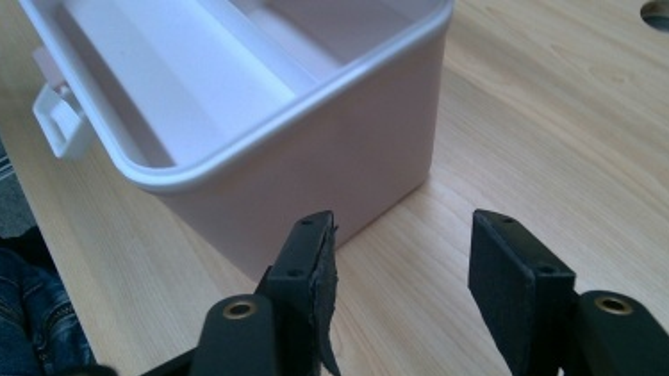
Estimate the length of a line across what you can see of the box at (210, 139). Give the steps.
True size ≈ 20.1 cm
Edge pixels: (49, 139), (432, 139)
Apparent size = 432 - 49 = 383 px
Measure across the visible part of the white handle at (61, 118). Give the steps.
True size ≈ 3.7 cm
Edge pixels: (44, 87), (81, 155)
Apparent size = √((81 - 44)² + (155 - 87)²) = 77 px
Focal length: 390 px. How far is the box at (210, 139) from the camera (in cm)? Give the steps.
Distance from the camera = focal length · true size / apparent size = 390 · 20.1 / 383 = 20.5 cm
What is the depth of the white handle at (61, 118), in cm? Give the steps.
Distance from the camera = focal length · true size / apparent size = 390 · 3.7 / 77 = 18.7 cm
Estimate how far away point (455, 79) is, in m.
0.326
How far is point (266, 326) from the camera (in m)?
0.063
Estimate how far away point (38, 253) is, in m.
0.339
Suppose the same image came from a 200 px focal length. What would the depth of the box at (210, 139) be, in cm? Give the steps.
Distance from the camera = focal length · true size / apparent size = 200 · 20.1 / 383 = 10.5 cm
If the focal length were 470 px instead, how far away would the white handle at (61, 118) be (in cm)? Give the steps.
Distance from the camera = focal length · true size / apparent size = 470 · 3.7 / 77 = 22.6 cm
